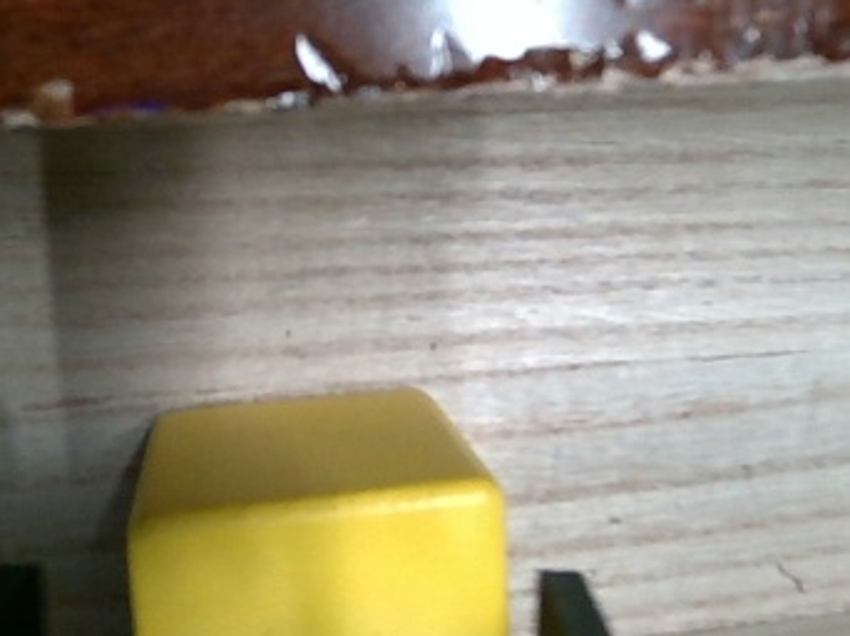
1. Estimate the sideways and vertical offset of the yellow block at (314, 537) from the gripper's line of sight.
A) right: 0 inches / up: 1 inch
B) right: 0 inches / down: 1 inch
A
